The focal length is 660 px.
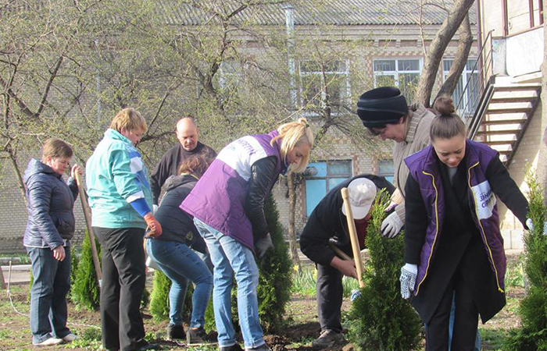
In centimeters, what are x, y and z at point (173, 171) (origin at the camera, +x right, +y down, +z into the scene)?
(-103, -4, 679)

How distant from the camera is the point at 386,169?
88.5 feet

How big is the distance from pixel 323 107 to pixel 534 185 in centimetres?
1144

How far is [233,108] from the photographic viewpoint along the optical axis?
13.0m

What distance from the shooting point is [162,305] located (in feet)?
22.7

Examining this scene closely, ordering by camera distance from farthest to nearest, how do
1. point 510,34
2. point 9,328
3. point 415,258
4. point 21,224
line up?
1. point 21,224
2. point 510,34
3. point 9,328
4. point 415,258

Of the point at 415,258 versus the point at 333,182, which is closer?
the point at 415,258

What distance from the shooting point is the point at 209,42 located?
494 inches

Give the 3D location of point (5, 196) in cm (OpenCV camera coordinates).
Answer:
(-970, 78, 2377)

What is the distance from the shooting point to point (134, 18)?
12.2 m

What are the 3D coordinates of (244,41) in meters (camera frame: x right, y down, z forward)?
(-0.59, -2.76, 13.55)

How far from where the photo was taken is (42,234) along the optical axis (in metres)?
5.81

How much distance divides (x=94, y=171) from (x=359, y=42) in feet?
37.1

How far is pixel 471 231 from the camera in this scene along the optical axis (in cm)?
385

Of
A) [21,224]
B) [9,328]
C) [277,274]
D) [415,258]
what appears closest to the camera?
[415,258]

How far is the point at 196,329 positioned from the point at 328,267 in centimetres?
124

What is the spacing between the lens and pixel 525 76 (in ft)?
50.9

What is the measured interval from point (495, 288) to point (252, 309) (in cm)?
171

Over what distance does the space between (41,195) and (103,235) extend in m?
1.11

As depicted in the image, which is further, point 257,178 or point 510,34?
point 510,34

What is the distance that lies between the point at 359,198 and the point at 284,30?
10198mm

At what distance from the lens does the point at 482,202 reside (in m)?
3.66

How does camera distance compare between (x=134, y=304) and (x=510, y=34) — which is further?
(x=510, y=34)
